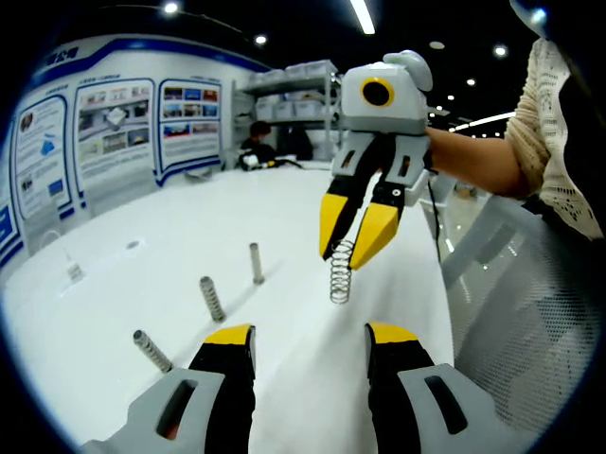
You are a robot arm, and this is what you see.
**Question:** Range to pixel [166, 111]?
[a] 1498 mm [b] 821 mm [c] 247 mm [d] 450 mm
**Answer:** a

**Question:** How far is pixel [265, 395] from me, looking through this camera?
[a] 124 mm [b] 488 mm [c] 246 mm [d] 969 mm
**Answer:** a

**Question:** Estimate how far pixel [265, 395] lies from pixel [188, 263] in the physical scene.
[a] 475 mm [b] 249 mm
**Answer:** b

**Question:** From where this photo was taken, how far away is pixel [217, 165]?
[a] 1380 mm [b] 4357 mm [c] 2452 mm [d] 7744 mm
**Answer:** c

**Question:** Please compute the straight-line distance between pixel [217, 165] and pixel [166, 111].
[a] 601 mm [b] 1088 mm
**Answer:** b

